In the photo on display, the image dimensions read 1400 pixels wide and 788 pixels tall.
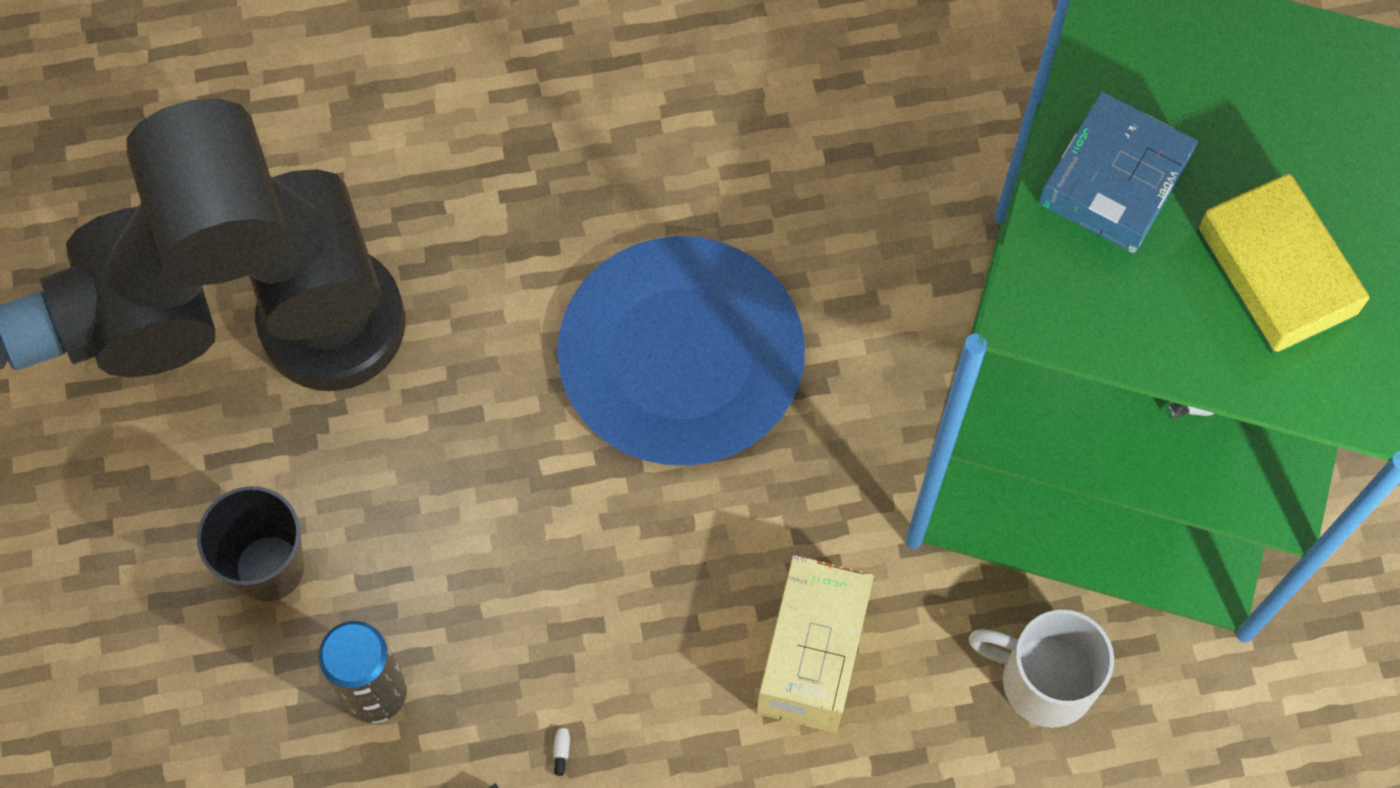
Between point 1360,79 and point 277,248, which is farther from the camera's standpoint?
point 277,248

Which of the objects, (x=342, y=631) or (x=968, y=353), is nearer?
(x=968, y=353)

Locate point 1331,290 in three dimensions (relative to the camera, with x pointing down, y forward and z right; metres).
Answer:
(-0.067, 1.440, 0.410)

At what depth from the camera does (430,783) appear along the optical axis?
1.803 m

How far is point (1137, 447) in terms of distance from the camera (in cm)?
166.8

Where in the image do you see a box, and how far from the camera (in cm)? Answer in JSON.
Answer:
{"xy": [1117, 172], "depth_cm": 147.4}

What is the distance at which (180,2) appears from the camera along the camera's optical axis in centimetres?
206.0

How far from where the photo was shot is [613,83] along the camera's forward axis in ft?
6.663

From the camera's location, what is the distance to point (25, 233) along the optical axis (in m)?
1.976

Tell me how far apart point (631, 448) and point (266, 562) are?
1.056 feet

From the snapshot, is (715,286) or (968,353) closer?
(968,353)

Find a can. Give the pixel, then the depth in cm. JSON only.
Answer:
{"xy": [362, 671], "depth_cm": 169.9}

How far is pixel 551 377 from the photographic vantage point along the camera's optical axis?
6.327 feet

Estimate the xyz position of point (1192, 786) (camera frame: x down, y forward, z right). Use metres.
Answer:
(0.319, 1.804, 0.401)

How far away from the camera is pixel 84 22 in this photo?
205.2 cm

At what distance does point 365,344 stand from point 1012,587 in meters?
0.588

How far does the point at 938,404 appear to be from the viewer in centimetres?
192.0

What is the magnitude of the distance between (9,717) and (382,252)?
19.96 inches

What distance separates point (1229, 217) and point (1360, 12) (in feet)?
2.294
